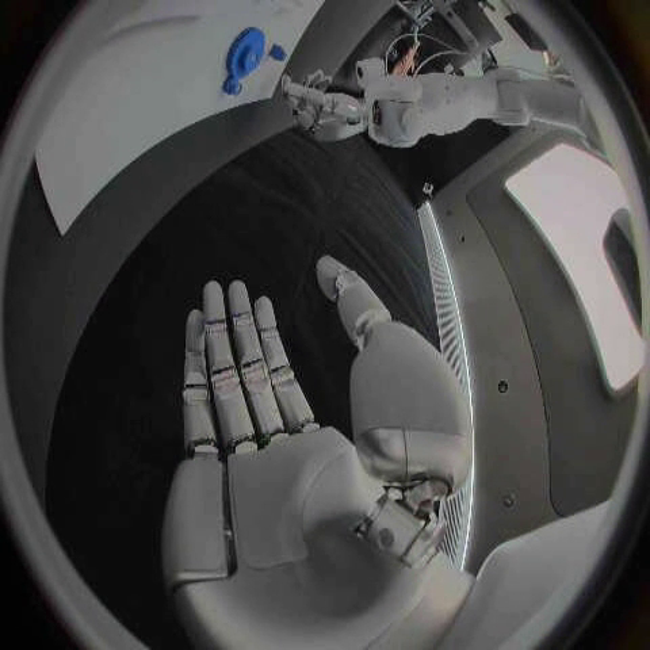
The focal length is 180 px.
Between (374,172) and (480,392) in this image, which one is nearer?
(480,392)

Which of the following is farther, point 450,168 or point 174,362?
point 450,168

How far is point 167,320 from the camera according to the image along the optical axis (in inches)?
14.82

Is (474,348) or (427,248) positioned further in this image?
(427,248)

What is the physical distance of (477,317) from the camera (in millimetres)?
1234

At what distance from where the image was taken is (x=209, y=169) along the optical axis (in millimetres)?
259

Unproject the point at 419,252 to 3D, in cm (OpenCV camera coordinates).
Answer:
(104.8, -61.5, 171.3)

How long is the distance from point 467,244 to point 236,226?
2134 millimetres

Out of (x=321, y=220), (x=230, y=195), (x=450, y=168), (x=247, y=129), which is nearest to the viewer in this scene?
(x=247, y=129)

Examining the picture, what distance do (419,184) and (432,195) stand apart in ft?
0.81

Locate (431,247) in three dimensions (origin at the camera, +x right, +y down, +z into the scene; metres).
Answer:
(1.357, -0.762, 1.914)

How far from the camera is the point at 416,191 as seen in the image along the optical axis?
226.4cm

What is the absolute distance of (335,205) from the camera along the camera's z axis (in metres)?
1.00

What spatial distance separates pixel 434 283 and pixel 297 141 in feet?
5.37

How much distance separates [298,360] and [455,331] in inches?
58.37

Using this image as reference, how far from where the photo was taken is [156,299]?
0.37 metres

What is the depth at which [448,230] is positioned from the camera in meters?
1.80

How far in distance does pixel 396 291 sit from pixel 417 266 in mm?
661

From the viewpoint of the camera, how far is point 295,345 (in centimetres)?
58.5

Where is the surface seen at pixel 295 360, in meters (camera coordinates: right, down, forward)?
(-0.076, 0.091, 0.569)

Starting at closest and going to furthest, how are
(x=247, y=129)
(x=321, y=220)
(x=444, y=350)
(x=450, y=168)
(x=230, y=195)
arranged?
(x=247, y=129), (x=230, y=195), (x=321, y=220), (x=444, y=350), (x=450, y=168)

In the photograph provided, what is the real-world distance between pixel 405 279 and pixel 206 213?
4.234 ft

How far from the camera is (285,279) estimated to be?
63.9cm
